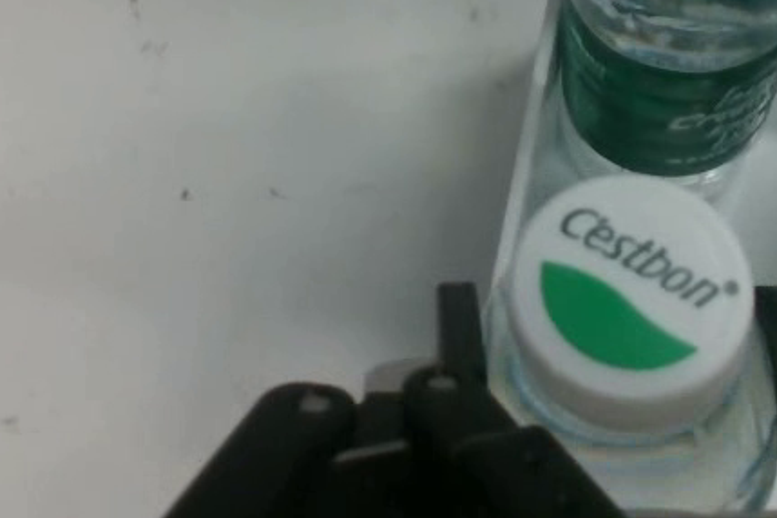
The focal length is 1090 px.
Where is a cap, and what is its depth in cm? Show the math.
Position in the image: (633, 296)
Opposite edges: (602, 425), (659, 179)
Apparent size = √((659 − 602)² + (425 − 179)²) = 253 px
Actual size ≈ 3.7 cm
Distance from the camera = focal length × actual size ÷ apparent size = 1090 × 3.7 ÷ 253 = 15.9 cm
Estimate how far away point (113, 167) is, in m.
0.368
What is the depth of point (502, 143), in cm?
35.9
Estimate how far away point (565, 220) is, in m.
0.162
